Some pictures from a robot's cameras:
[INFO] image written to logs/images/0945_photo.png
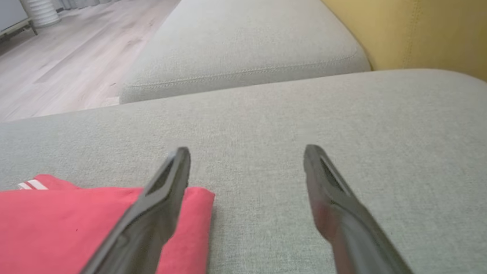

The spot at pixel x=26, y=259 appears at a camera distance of 19.7 cm.
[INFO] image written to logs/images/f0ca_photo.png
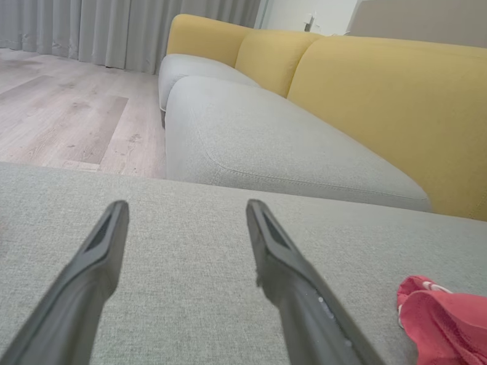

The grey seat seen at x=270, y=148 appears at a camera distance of 68.3 cm.
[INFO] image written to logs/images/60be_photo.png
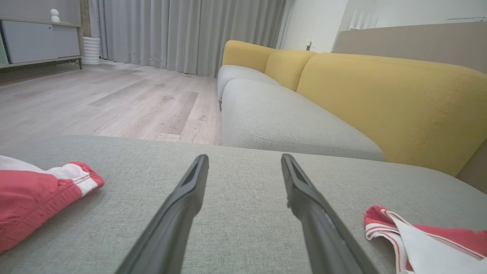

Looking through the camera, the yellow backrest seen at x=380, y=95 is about 78.3 cm away.
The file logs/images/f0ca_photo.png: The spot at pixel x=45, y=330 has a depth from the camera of 5.4 cm.
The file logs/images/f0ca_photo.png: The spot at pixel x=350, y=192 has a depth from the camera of 66.6 cm.
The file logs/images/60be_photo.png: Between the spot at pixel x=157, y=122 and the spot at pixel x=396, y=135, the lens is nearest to the spot at pixel x=396, y=135.
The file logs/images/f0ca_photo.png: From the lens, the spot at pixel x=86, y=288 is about 6.6 cm away.
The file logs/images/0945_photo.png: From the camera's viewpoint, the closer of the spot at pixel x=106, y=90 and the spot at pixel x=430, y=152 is the spot at pixel x=430, y=152.
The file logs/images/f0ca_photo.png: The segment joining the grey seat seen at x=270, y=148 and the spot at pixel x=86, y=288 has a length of 63.3 cm.
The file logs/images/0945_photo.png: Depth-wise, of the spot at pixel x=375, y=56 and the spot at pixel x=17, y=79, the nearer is the spot at pixel x=375, y=56.
